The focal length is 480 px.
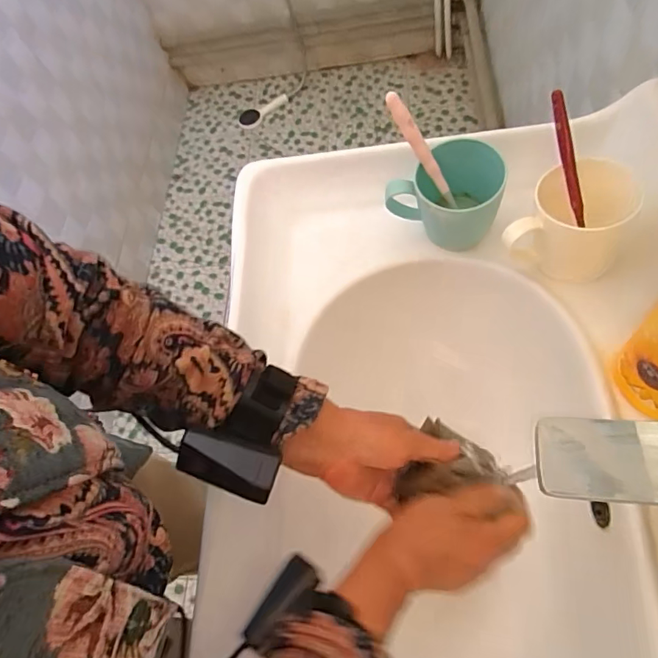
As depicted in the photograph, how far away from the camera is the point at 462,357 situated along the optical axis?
1.733ft

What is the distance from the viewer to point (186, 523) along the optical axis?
26.09 inches

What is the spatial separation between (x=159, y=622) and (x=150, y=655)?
0.014 m

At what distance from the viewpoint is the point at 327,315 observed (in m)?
0.577

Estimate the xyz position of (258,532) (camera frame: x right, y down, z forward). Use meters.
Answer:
(-0.070, 0.205, 0.484)

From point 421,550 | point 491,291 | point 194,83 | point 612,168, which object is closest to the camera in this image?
point 421,550

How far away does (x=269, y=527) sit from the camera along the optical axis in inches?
19.20

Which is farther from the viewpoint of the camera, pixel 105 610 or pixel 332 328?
pixel 332 328

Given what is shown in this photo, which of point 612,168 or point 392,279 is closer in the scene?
point 612,168

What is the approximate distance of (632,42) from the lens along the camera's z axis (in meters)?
0.597

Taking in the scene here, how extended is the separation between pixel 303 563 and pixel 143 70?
1.900 meters

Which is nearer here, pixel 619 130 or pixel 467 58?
pixel 619 130

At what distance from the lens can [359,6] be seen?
1.762m

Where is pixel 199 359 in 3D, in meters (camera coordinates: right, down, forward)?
(-0.089, 0.021, 0.333)

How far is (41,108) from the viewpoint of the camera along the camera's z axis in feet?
4.111

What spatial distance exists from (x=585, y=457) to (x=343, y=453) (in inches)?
6.56

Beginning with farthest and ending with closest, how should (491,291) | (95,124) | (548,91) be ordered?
1. (95,124)
2. (548,91)
3. (491,291)

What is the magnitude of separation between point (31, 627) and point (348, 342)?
16.87 inches

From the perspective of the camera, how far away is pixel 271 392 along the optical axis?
0.354 meters

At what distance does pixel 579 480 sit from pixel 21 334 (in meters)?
0.320

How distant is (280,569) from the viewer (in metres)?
0.376

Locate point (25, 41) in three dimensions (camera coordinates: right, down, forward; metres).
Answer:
(-0.746, -0.710, 1.174)

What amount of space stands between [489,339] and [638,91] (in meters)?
0.301
